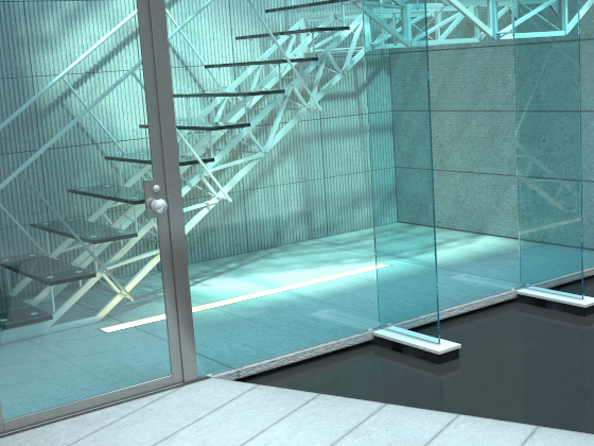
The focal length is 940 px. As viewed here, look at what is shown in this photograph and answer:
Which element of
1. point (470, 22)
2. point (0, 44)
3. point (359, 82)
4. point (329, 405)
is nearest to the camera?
point (0, 44)

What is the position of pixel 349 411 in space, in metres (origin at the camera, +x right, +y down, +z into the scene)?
(0.18, 0.65, 3.24)

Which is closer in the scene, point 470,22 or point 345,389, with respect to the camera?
point 345,389

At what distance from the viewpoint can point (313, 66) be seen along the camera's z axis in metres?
3.86

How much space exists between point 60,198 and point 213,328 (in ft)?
2.69

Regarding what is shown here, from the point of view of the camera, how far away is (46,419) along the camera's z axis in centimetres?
333

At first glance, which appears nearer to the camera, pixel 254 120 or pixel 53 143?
pixel 53 143

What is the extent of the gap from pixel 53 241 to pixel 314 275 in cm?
116

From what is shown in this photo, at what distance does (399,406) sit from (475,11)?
2.02 metres

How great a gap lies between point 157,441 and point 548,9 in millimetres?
2667

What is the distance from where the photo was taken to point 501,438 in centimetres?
293

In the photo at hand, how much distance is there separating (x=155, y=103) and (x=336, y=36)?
889mm

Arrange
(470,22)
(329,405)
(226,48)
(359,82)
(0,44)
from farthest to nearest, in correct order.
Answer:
(470,22) → (359,82) → (226,48) → (329,405) → (0,44)

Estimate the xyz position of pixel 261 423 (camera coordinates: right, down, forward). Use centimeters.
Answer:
(-12, 68, 318)

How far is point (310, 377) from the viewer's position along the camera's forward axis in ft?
12.4

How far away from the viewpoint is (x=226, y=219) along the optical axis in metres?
3.68

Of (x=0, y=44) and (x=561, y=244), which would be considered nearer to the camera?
(x=0, y=44)

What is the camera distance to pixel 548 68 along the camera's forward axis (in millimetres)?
4397

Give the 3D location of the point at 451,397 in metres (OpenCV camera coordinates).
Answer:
(0.57, 0.64, 3.46)

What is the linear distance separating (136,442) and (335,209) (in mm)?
1382

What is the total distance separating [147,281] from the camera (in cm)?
351

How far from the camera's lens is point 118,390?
348cm

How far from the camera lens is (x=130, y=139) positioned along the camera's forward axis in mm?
3414
